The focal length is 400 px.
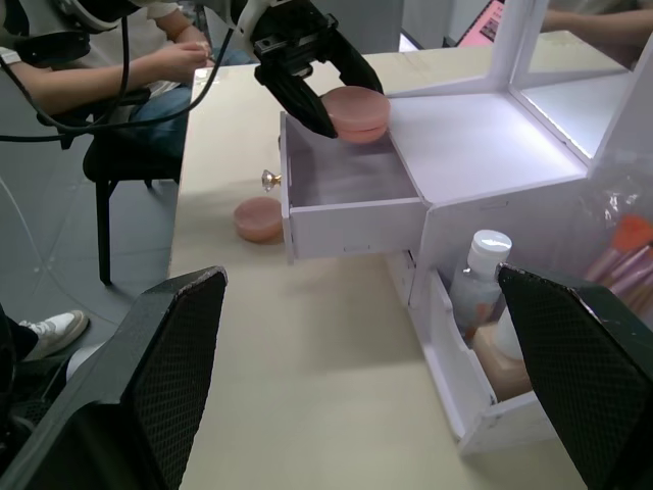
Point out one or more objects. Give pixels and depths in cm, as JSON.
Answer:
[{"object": "seated person", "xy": [154, 61], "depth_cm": 93.0}]

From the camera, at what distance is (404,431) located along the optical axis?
27.4 cm

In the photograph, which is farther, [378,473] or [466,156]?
[466,156]

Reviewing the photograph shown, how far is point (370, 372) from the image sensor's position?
0.305 m

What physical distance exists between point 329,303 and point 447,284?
0.103 meters

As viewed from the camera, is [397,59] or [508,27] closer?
[508,27]

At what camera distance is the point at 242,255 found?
393 mm

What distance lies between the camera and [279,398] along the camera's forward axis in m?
0.292

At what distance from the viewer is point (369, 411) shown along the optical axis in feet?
0.932

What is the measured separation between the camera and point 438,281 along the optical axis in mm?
285

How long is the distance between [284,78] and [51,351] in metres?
1.180

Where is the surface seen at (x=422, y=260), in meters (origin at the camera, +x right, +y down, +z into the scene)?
(0.069, 0.014, 0.289)

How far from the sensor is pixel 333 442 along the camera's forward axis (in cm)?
27.0

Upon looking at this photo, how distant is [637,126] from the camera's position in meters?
0.234

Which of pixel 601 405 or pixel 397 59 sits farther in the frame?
pixel 397 59

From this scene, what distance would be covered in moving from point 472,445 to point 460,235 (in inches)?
5.32

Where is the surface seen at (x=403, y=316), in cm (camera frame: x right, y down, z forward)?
(6.4, 6.4, 33.9)

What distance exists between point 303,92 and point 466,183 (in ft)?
0.444
